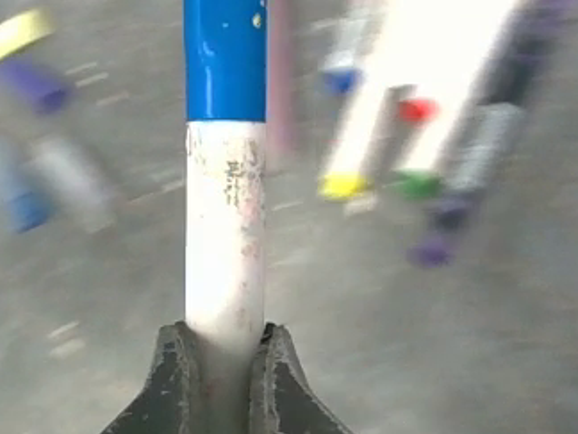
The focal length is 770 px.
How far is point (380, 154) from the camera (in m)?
0.28
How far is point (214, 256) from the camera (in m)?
0.14
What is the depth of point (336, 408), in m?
0.27
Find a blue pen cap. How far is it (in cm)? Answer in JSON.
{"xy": [225, 29], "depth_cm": 13.4}
